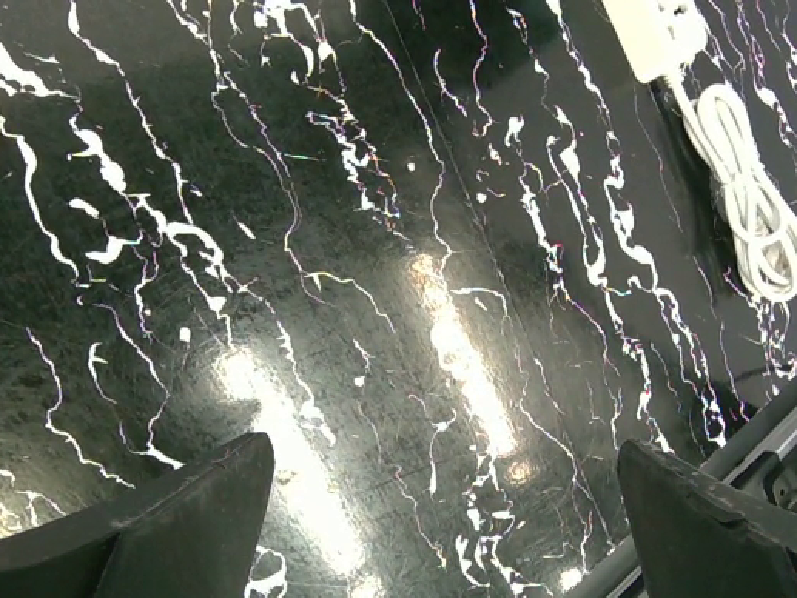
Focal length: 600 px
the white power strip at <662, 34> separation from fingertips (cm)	39
